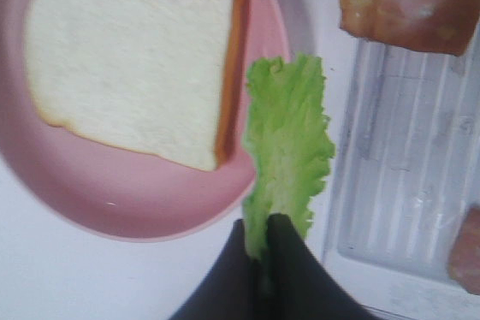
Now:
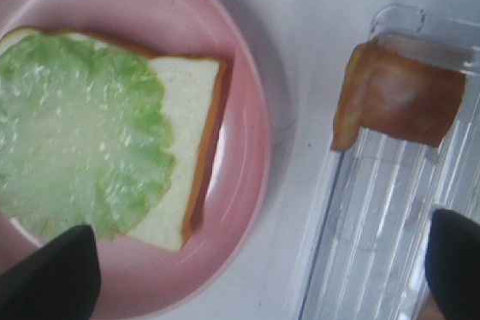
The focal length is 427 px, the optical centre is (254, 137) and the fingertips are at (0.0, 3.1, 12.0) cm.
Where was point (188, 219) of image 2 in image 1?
[220, 143]
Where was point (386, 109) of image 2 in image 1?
[406, 23]
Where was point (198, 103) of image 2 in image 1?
[218, 26]
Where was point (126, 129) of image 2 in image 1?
[154, 56]
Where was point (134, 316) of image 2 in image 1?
[160, 235]
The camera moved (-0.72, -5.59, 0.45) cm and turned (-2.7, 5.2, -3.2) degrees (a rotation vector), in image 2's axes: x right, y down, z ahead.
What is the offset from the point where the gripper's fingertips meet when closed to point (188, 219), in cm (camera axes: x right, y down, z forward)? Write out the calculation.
In image 1: (220, 143)
Lens distortion: small
Without the rotation = (220, 143) rotated by (2.7, -5.2, 3.2) degrees = (181, 120)
Parallax in y = 120 - 219 = -99 px
Pixels from centre = 120 - 137 = -17 px
Depth = (focal length * move down - pixels from centre * move ahead) / parallax = (427 * (-5.59) - (-17) * 0.45) / (-99) = (-2386.93 - (-7.65)) / (-99) = -2379.28 / (-99) = 24.0 cm
Right of the camera = (x - centre x) * depth / focal length = (188 - 254) * 24.0 / 427 = -3.7 cm
Down from the camera = (y - centre y) * depth / focal length = (219 - 137) * 24.0 / 427 = 4.6 cm
From the fingertips = (right, down, depth) - fingertips = (-3.7, 4.6, 24.0) - (0.0, 3.1, 12.0) = (-3.7, 1.5, 12.0) cm
Would the fingertips close on that exact spot? no
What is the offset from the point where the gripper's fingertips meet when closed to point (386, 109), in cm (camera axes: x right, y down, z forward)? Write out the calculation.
In image 1: (406, 23)
Lens distortion: small
Without the rotation = (406, 23) rotated by (2.7, -5.2, 3.2) degrees = (372, 12)
Parallax in y = 12 - 109 = -97 px
Pixels from centre = 12 - 137 = -125 px
Depth = (focal length * move down - pixels from centre * move ahead) / parallax = (427 * (-5.59) - (-125) * 0.45) / (-97) = (-2386.93 - (-56.25)) / (-97) = -2330.68 / (-97) = 24.0 cm
Right of the camera = (x - centre x) * depth / focal length = (386 - 254) * 24.0 / 427 = 7.4 cm
Down from the camera = (y - centre y) * depth / focal length = (109 - 137) * 24.0 / 427 = -1.6 cm
From the fingertips = (right, down, depth) - fingertips = (7.4, -1.6, 24.0) - (0.0, 3.1, 12.0) = (7.4, -4.7, 12.0) cm
Would the fingertips close on that exact spot? no
